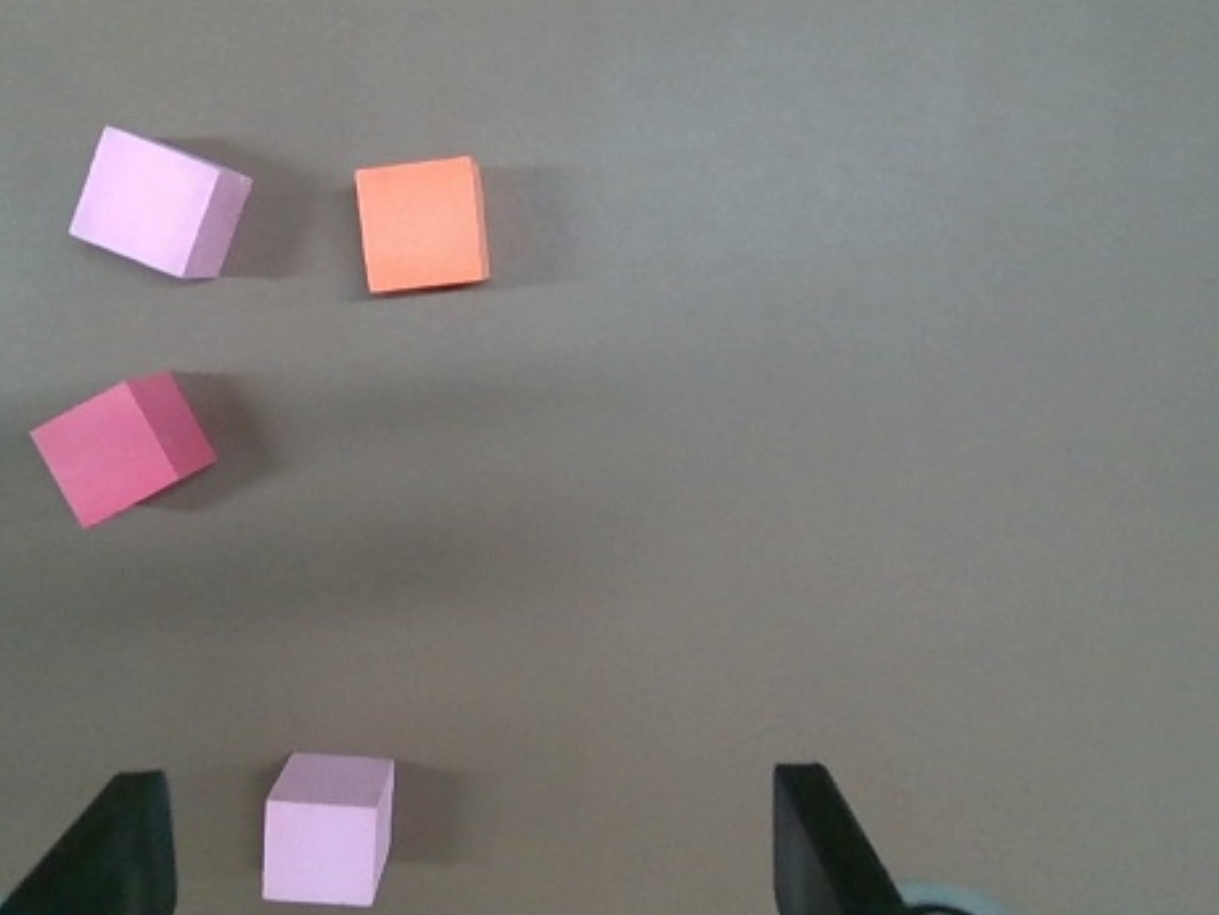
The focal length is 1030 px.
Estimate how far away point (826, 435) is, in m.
0.585
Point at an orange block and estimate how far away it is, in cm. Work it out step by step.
Location: (421, 207)
Edges: (416, 161), (430, 288)
Apparent size = sqrt((430 - 416)^2 + (288 - 161)^2) = 128 px
Real size: about 6.3 cm
Depth = focal length * real size / apparent size = 1030 * 6.3 / 128 = 50.7 cm
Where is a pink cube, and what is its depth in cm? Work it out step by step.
Location: (162, 207)
Edges: (87, 179), (231, 234)
Apparent size = sqrt((231 - 87)^2 + (234 - 179)^2) = 154 px
Real size: about 7.6 cm
Depth = focal length * real size / apparent size = 1030 * 7.6 / 154 = 50.8 cm
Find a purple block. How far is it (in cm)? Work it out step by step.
Location: (329, 802)
Edges: (322, 904), (332, 756)
Apparent size = sqrt((332 - 322)^2 + (904 - 756)^2) = 148 px
Real size: about 8.0 cm
Depth = focal length * real size / apparent size = 1030 * 8.0 / 148 = 55.7 cm
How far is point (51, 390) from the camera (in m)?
0.595
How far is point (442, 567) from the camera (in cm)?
60.3
